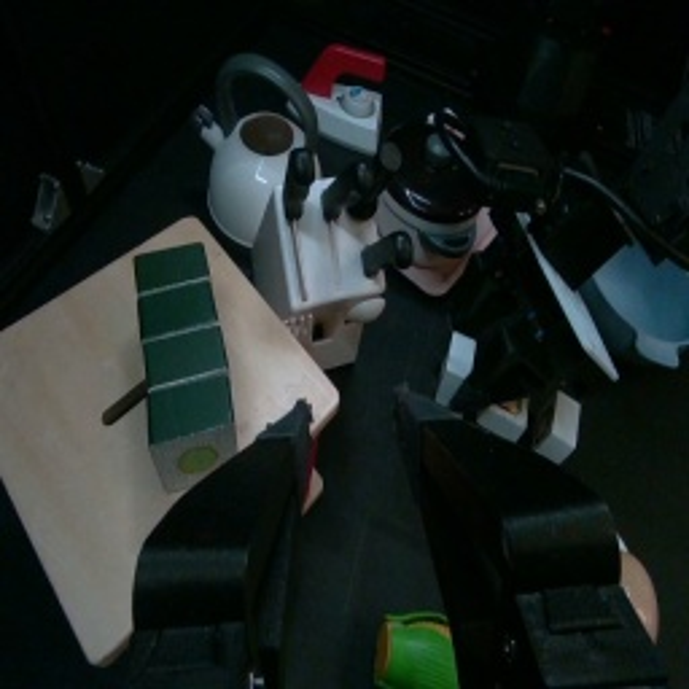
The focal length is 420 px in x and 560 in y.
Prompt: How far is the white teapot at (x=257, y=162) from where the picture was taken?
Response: The camera is 409 mm from the white teapot at (x=257, y=162).

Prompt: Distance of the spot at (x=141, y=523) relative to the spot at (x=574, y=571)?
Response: Roughly 241 mm.

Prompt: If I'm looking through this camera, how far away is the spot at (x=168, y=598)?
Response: It's 62 mm away.

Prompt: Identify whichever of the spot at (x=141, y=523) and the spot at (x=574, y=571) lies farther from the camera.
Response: The spot at (x=141, y=523) is more distant.

